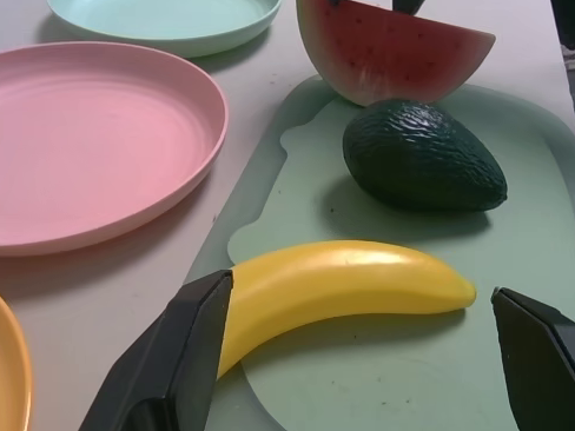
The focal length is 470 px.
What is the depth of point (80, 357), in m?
0.21
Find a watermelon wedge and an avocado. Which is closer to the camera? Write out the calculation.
Watermelon wedge: at (377, 54), depth ≈ 31.1 cm
Avocado: at (411, 157), depth ≈ 24.3 cm
Depths: 24.3 < 31.1
Answer: avocado
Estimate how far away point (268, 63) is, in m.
0.38
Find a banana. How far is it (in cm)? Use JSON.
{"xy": [291, 287], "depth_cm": 19.9}
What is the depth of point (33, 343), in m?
0.21
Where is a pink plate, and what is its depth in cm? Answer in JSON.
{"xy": [79, 139], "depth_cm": 29.6}
